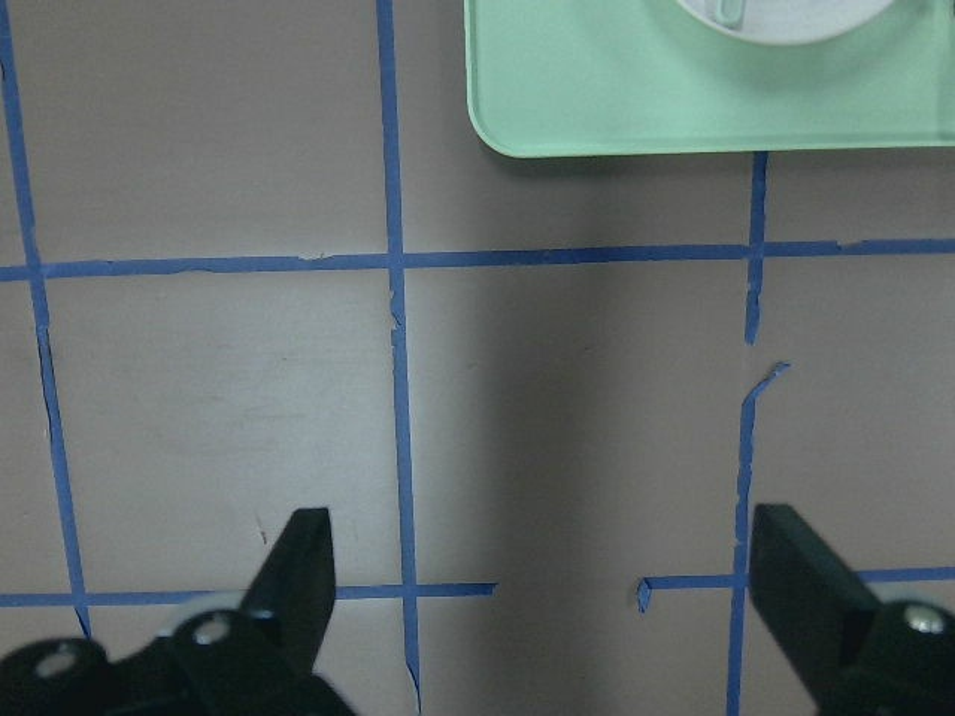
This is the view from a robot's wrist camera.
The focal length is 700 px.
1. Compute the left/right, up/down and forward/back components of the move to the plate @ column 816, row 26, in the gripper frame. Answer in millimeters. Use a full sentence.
The hand-frame displacement from the fingertips to the plate @ column 816, row 26 is 190 millimeters right, 186 millimeters up and 334 millimeters forward.
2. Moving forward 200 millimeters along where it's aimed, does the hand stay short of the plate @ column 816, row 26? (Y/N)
Y
